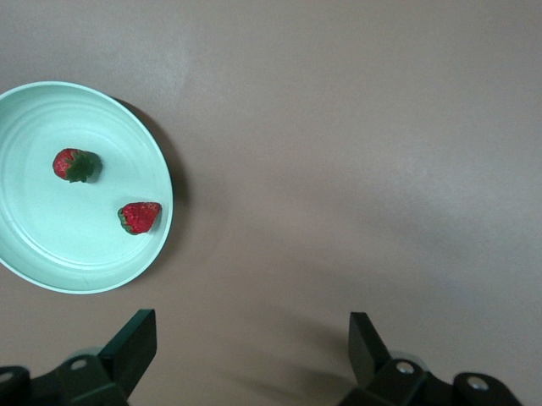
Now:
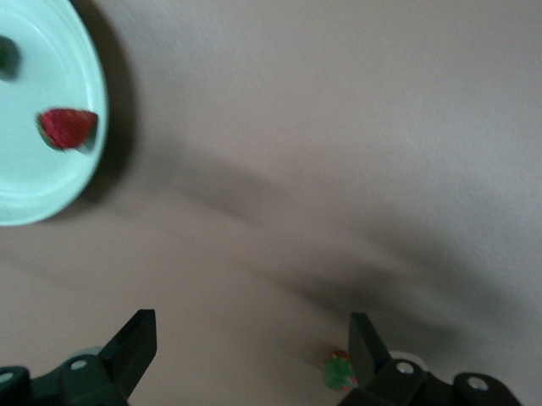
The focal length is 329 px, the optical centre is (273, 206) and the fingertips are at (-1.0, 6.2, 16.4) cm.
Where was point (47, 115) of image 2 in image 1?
[127, 209]
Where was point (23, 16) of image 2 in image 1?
[106, 137]
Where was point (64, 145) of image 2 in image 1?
[139, 231]
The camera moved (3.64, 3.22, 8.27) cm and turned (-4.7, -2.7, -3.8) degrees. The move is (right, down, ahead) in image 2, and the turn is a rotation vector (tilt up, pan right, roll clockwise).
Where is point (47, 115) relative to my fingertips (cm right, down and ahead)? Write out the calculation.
Same point in image 1: (127, 209)
Lens distortion: small
Corrected for the turn = (127, 209) rotated by (4.7, 2.7, 3.8) degrees = (146, 173)
Disparity in x = 146 - 47 = 99 px
Pixels from centre = 146 - 273 = -127 px
Depth = (focal length * move right - pixels from centre * move ahead) / disparity = (329 * 3.64 - (-127) * 8.27) / 99 = (1197.56 - (-1050.29)) / 99 = 2247.85 / 99 = 22.7 cm
Right of the camera: about -15.8 cm
Down from the camera: about -6.4 cm
Offset = (right, down, depth) - fingertips = (-15.8, -6.4, 22.7) - (-1.0, 6.2, 16.4) = (-14.8, -12.6, 6.3) cm
Between the fingers? no
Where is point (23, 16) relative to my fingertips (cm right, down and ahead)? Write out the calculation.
Same point in image 1: (106, 137)
Lens distortion: small
Corrected for the turn = (106, 137) rotated by (4.7, 2.7, 3.8) degrees = (127, 100)
Disparity in x = 127 - 23 = 104 px
Pixels from centre = 127 - 273 = -146 px
Depth = (focal length * move right - pixels from centre * move ahead) / disparity = (329 * 3.64 - (-146) * 8.27) / 104 = (1197.56 - (-1207.42)) / 104 = 2404.98 / 104 = 23.1 cm
Right of the camera: about -17.7 cm
Down from the camera: about -13.4 cm
Offset = (right, down, depth) - fingertips = (-17.7, -13.4, 23.1) - (-1.0, 6.2, 16.4) = (-16.7, -19.6, 6.7) cm
Between the fingers? no
